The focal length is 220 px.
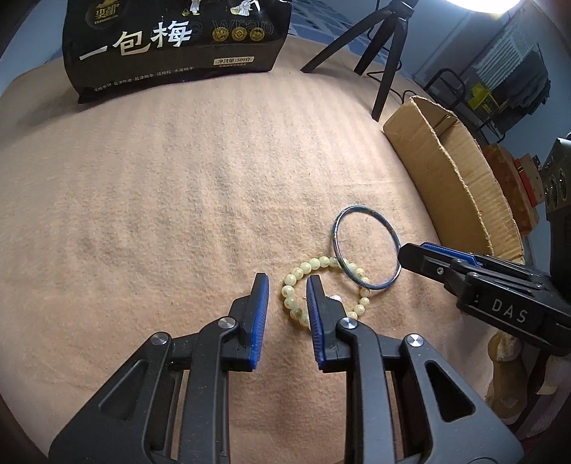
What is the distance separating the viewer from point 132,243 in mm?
116

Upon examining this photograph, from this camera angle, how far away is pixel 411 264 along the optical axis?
13.9cm

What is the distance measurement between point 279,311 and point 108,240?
4.74 inches

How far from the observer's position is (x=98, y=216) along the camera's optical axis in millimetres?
111

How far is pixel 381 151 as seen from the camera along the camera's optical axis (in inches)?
8.76

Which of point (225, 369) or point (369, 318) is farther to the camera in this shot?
point (369, 318)

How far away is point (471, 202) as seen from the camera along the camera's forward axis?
150 mm

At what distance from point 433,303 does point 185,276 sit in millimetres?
214

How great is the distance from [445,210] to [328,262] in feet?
0.479

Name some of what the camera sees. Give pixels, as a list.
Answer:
- pale yellow bead bracelet (306,266)
- thin blue bangle (360,208)

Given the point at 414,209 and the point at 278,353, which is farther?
the point at 414,209

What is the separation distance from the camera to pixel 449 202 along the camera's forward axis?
17.8 centimetres

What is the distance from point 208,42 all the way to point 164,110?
0.271 ft

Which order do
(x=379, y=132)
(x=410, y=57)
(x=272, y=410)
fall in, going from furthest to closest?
(x=410, y=57), (x=379, y=132), (x=272, y=410)

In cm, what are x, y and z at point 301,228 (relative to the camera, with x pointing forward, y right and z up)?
(15.6, 1.1, 0.3)

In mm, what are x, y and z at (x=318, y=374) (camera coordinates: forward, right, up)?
(122, 22, -94)

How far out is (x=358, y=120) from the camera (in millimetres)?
234

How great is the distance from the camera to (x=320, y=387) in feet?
0.390
